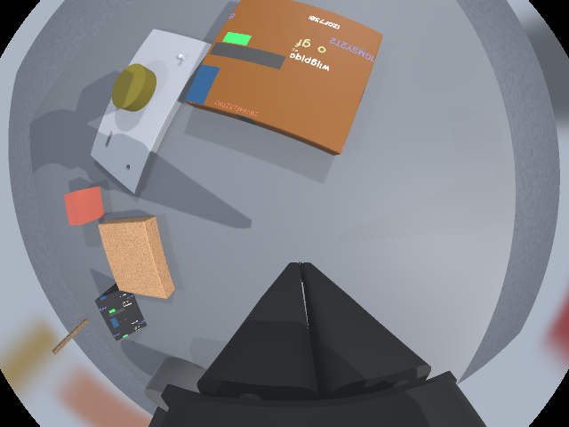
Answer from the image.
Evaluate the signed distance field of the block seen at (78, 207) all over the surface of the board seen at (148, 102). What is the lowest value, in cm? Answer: 3.5
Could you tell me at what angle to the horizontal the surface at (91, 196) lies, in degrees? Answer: 90
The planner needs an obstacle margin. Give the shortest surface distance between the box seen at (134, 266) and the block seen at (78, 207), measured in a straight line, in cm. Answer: 1.2
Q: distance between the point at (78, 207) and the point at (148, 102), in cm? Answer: 15.6
